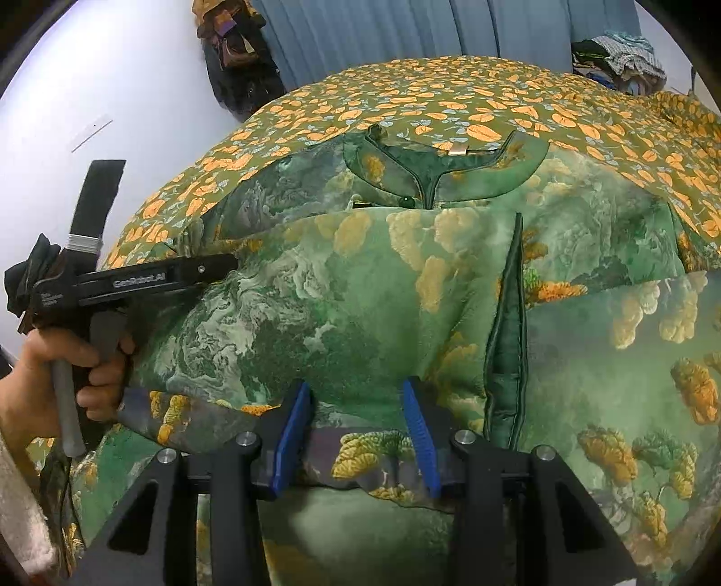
Distance (the spot at (571, 176), the spot at (180, 218)) (cm)	44.4
excess range of the spot at (180, 218) relative to the spot at (456, 140) (cm)	6.4
depth at the spot at (367, 374) (cm)	11.5
closest between the spot at (571, 176) and the spot at (245, 201)	spot at (571, 176)
